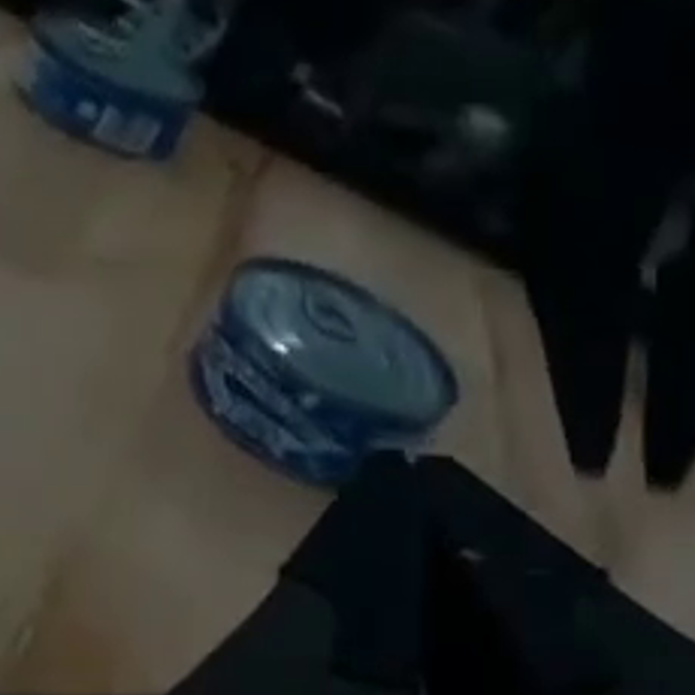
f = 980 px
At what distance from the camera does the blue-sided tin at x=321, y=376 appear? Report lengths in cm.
29

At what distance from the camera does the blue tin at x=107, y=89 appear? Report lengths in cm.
43

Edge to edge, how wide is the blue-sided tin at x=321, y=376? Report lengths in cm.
7

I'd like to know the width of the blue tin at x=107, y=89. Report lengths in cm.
7

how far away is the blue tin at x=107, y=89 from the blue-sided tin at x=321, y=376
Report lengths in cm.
21

